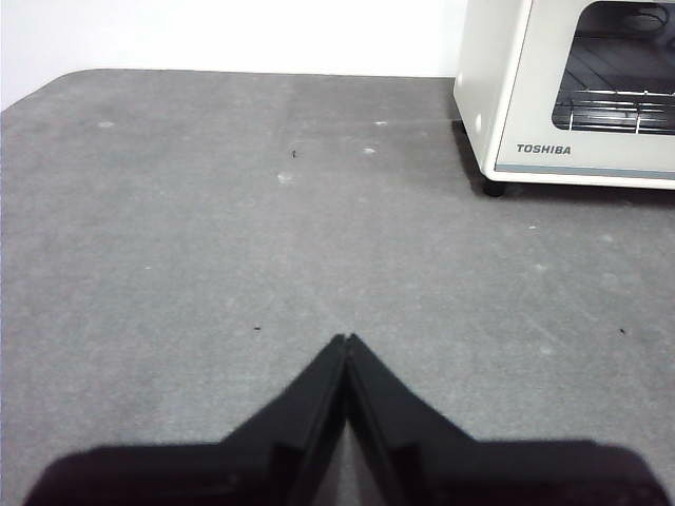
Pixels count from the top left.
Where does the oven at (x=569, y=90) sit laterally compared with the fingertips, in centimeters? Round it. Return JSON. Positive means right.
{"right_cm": 16}
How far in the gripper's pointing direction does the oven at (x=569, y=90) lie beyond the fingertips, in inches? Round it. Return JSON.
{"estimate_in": 10}
